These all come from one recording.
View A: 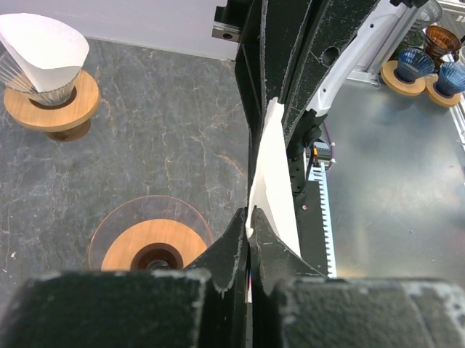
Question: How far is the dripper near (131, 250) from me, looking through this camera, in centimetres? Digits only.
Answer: 37.1

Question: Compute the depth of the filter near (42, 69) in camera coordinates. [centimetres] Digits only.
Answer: 37.0

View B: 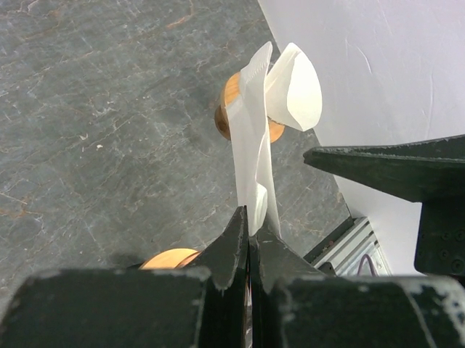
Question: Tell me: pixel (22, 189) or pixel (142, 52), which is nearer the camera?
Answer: pixel (22, 189)

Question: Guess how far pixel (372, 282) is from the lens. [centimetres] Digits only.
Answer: 3.3

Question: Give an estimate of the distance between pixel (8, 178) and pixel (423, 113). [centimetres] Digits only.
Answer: 73.8

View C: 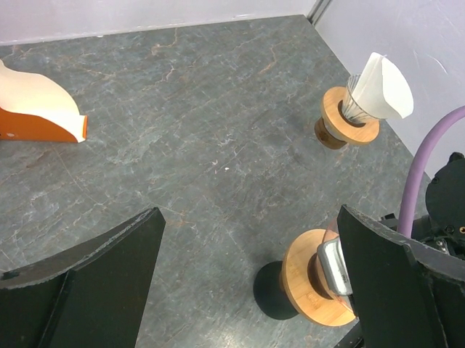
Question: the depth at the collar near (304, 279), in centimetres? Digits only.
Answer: 37.6

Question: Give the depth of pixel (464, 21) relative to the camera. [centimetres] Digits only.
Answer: 65.0

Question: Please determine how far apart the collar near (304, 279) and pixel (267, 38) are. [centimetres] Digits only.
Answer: 63.9

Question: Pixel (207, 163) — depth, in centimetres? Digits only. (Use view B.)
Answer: 58.8

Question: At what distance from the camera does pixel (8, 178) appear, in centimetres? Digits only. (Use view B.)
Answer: 41.6

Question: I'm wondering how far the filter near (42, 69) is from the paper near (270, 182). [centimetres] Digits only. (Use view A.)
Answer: 35.3

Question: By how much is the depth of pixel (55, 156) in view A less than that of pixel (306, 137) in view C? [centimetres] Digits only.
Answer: 11.2

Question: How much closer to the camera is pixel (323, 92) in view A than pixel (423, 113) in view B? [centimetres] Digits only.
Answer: 14.6

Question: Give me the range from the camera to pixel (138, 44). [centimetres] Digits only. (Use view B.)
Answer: 56.4

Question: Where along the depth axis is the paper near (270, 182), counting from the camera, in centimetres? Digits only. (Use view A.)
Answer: 13.5

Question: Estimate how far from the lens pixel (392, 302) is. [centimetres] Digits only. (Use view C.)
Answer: 8.9

